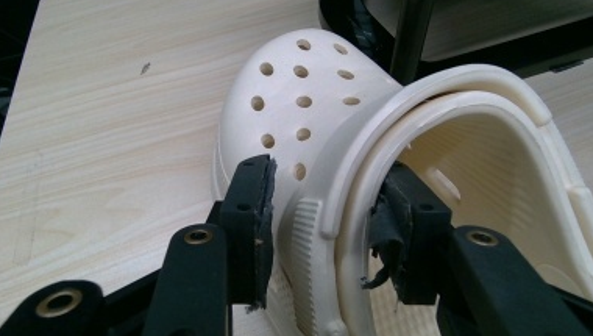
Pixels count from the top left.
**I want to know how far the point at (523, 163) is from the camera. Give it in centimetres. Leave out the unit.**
11.3

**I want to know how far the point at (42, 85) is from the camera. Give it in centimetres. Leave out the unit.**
27.5

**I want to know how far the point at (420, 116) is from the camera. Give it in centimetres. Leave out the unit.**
9.0

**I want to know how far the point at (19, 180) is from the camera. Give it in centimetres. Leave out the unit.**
21.4

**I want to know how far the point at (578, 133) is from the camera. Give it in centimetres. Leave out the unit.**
20.8

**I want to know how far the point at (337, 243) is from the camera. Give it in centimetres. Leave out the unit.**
8.6

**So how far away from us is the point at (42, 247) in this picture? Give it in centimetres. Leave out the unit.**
18.4

